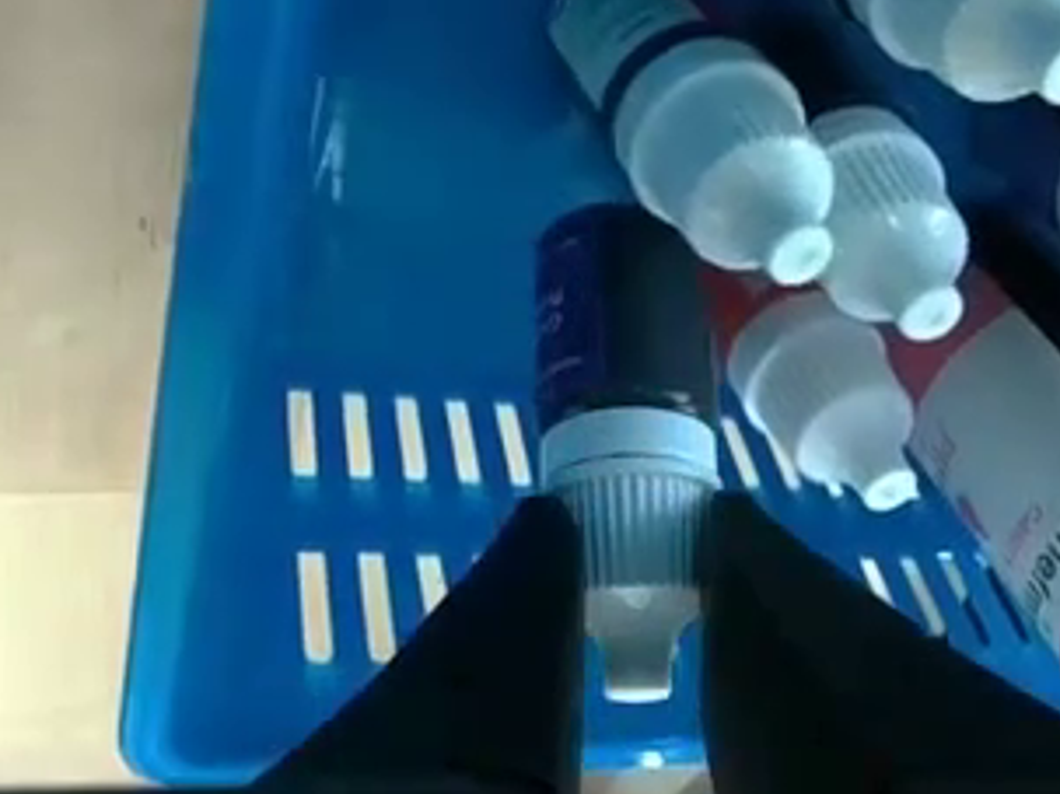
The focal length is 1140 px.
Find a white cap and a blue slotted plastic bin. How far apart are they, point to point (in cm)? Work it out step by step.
White cap: at (722, 159), depth ≈ 10.0 cm
Blue slotted plastic bin: at (341, 351), depth ≈ 15.2 cm
Gap across the image ≈ 4.6 cm
Depth gap = 15.2 − 10.0 = 5.2 cm
Total distance = √(gap across the image² + depth gap²) = √(4.6² + 5.2²) = 6.9 cm
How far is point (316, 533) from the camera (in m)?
0.134
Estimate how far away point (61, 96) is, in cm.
12.4
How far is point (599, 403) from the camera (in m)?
0.103
